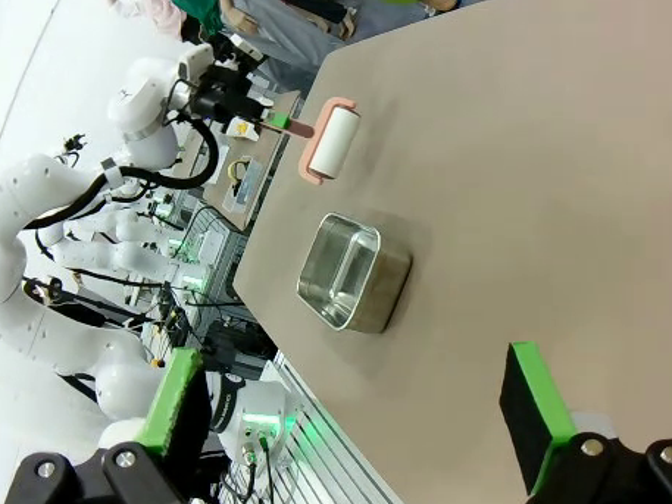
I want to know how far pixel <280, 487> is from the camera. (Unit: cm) 101.2
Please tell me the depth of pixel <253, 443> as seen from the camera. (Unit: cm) 104.6
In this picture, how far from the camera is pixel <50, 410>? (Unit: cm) 362.3
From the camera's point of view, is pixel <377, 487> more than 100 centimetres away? No
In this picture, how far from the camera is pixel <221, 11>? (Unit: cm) 220.0
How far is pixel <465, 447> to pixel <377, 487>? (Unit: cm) 36.4
